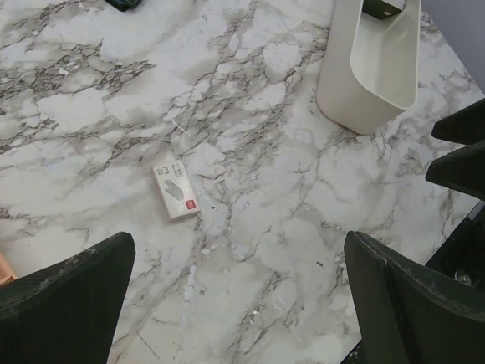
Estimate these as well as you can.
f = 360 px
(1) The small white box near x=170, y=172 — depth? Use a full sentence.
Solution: The camera depth at the small white box near x=170, y=172 is 34.5 centimeters.
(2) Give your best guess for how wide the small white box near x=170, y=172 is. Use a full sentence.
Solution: For the small white box near x=170, y=172, the width is 2.8 centimeters.
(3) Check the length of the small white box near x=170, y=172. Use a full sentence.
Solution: The longest side of the small white box near x=170, y=172 is approximately 5.6 centimeters.
